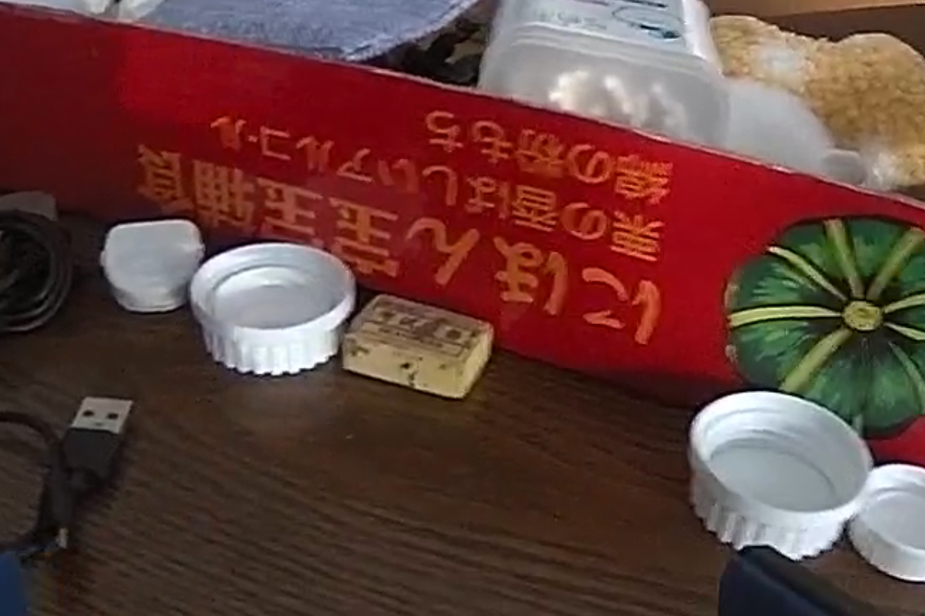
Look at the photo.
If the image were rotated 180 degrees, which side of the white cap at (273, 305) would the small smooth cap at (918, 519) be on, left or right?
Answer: left
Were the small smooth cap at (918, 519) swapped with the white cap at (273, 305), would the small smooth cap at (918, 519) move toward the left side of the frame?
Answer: yes
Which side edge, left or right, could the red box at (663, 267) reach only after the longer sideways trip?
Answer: left
